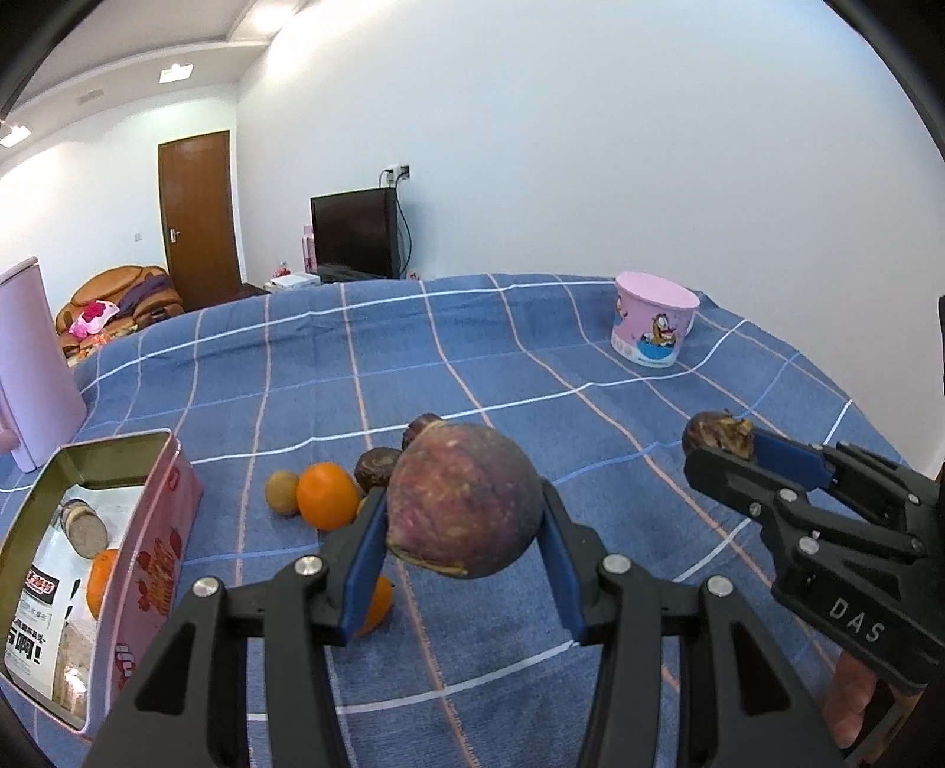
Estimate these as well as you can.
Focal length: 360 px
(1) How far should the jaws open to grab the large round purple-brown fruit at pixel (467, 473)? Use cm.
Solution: 4.6cm.
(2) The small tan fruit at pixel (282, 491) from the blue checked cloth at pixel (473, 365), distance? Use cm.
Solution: 21.8cm.
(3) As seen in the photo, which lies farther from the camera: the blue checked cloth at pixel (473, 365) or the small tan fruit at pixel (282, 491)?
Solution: The blue checked cloth.
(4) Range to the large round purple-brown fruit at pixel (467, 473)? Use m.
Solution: 0.093m.
